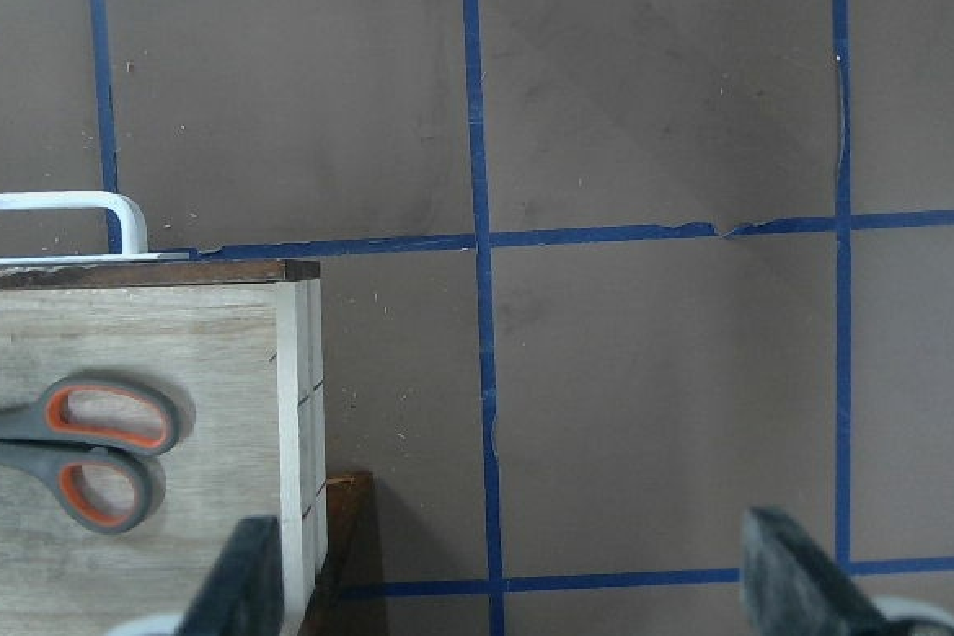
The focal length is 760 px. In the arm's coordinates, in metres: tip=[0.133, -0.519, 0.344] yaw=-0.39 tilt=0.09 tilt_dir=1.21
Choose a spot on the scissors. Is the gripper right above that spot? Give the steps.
Scissors: at (72, 450)
Where the gripper would land: (474, 334)
Error right in the image ≈ -0.206 m
Error up in the image ≈ -0.039 m
Image right, in the arm's axes = (cos(yaw), sin(yaw)) = (cos(-0.39), sin(-0.39)) = (0.925, -0.380)
Image up, in the arm's axes = (-sin(yaw), cos(yaw)) = (0.380, 0.925)
Move = error right × image right + error up × image up = -0.206 × (0.925, -0.380) + (-0.039) × (0.380, 0.925) = (-0.205, 0.042) m
New position = tip + move = (0.133, -0.519) + (-0.205, 0.042) = (-0.072, -0.477) m
Length of the move = √((-0.205)² + 0.042²) = 0.209 m
Lined up (within 0.02 m)? 0.209 ≥ 0.02, so no
